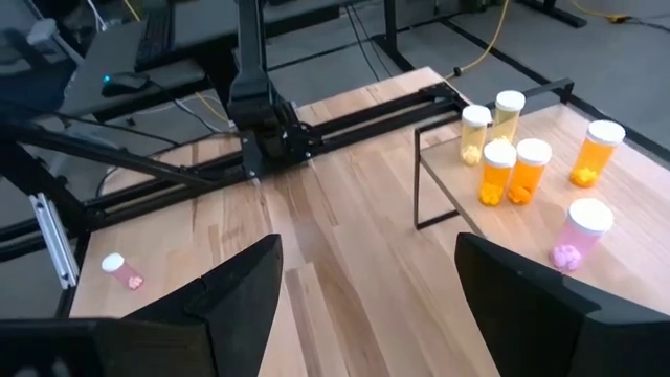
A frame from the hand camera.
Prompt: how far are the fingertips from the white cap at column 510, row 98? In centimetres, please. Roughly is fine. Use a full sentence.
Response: The distance from the fingertips to the white cap at column 510, row 98 is 31 centimetres.

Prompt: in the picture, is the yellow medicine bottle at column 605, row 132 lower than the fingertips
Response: No.

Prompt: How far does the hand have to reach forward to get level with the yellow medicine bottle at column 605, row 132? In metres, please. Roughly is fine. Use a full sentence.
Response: Moving straight along its axis, the tool tip reaches the level of the yellow medicine bottle at column 605, row 132 after 0.20 metres.

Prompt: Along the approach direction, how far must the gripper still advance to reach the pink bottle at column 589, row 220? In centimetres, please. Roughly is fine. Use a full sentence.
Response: Projected onto the approach axis, the distance from the fingertips to the pink bottle at column 589, row 220 comes to 12 centimetres.

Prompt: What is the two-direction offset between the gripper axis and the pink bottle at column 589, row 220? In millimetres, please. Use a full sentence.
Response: To line the gripper up with the pink bottle at column 589, row 220 in its own frame, it should move 163 millimetres right and 48 millimetres down.

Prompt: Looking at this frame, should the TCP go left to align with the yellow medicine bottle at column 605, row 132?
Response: no

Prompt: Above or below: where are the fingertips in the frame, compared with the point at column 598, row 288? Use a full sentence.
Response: The fingertips appear above the point at column 598, row 288 in the frame.

